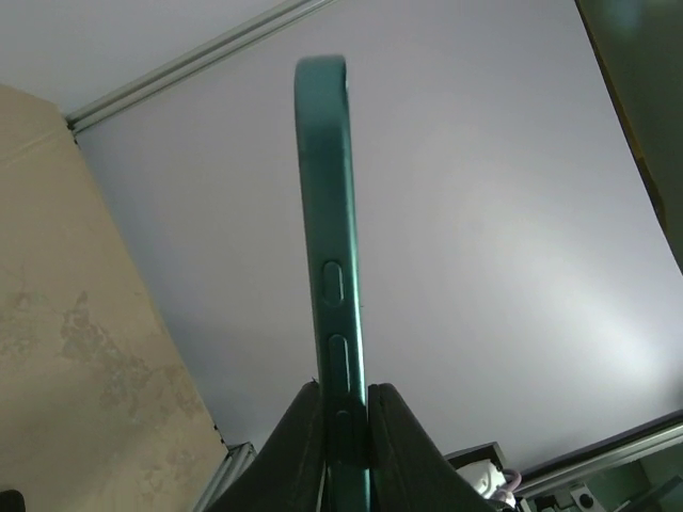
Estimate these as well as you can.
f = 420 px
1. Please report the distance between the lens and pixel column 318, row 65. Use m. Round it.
0.06
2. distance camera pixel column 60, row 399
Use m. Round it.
0.49
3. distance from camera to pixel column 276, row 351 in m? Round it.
0.84
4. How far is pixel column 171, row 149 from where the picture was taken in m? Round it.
0.81
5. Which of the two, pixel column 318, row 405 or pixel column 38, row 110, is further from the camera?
pixel column 38, row 110
